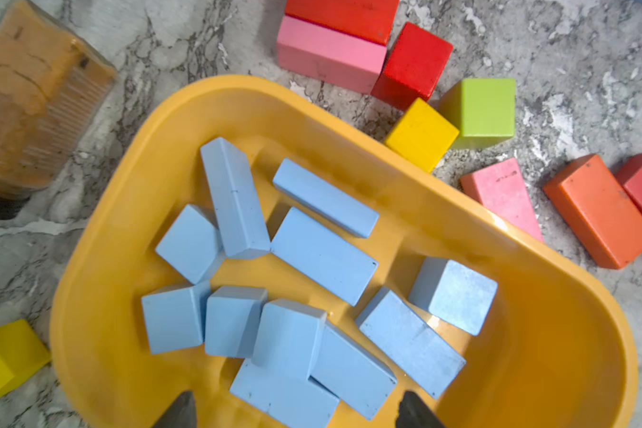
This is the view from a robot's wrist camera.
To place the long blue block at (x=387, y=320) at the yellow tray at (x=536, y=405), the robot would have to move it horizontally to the right in the image.
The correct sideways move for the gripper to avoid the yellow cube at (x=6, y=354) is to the right.
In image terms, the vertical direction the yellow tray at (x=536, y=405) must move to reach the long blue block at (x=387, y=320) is up.
